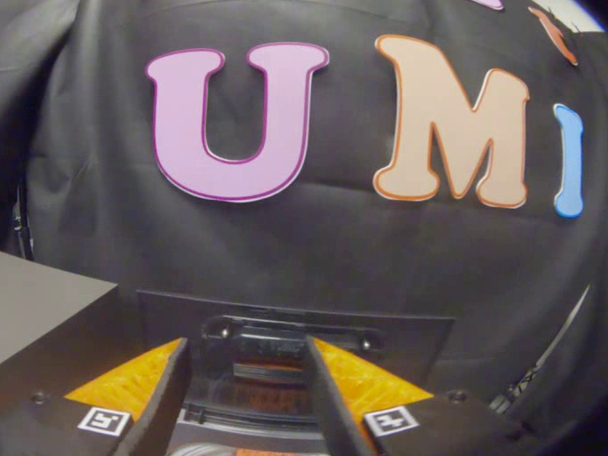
### So how far away from us is the raised dark lid seen at (294, 324) in this picture? (in cm)
26.4 centimeters

### Can you tell how far the grey top-loading washing machine seen at (250, 430) is from the camera? (in cm)
29.9 centimeters

### Checking: how far is point (343, 344) from my camera right now? (in cm)
26.3 centimeters

### Has point (205, 423) got more than 15 centimeters of space between it and the camera? Answer yes or no.
yes

### For the log: distance between point (343, 344) and the raised dark lid seen at (294, 324)? (in cm)
5.5 centimeters

